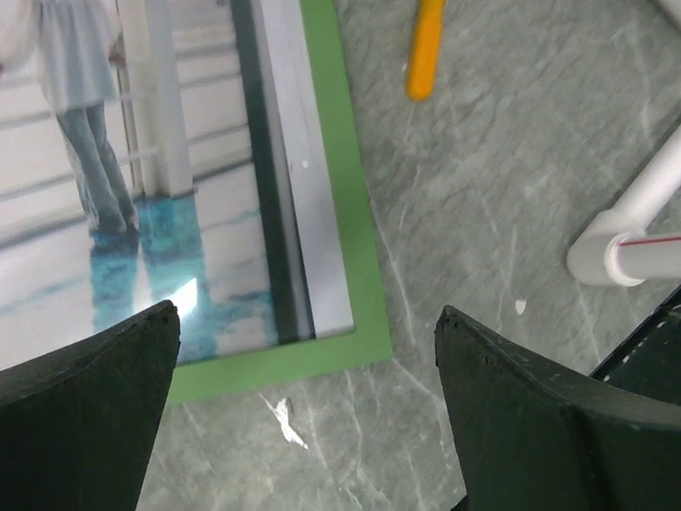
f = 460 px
Judge whether the spot at 455,141 lies more than 500 millimetres away from the camera.
no
What is the distance between the camera and the spot at 510,323? (in millimeters)
321
Please report the distance between the lens and the spot at 326,51. (in millimeters)
284
